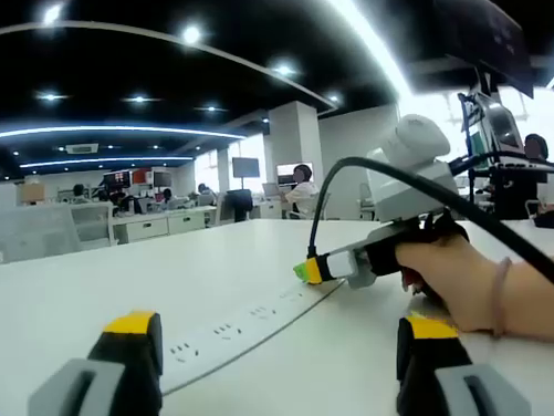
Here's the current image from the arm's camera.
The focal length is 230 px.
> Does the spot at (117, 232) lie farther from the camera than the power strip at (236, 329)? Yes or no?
yes
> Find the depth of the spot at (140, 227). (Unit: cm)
The camera is 184.9 centimetres from the spot at (140, 227).
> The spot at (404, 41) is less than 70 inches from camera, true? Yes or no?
no
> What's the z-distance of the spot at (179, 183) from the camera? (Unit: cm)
Estimated at 657.1 centimetres.
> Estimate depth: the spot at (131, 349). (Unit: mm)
Maybe 77 millimetres.
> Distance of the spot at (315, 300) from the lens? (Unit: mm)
Approximately 235 millimetres.
